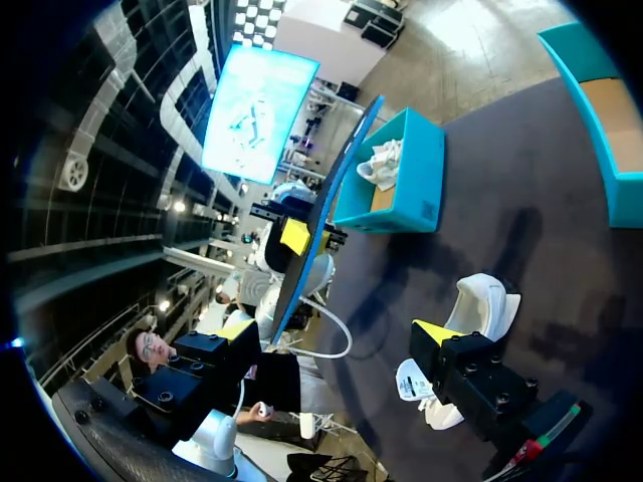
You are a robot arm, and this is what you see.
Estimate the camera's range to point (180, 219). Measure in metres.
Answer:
5.095
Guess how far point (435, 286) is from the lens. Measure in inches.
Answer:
17.0
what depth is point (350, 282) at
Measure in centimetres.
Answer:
83.4
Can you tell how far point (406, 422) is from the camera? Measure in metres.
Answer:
0.349
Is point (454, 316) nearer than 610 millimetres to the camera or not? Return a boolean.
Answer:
true
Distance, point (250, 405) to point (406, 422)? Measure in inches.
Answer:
27.7
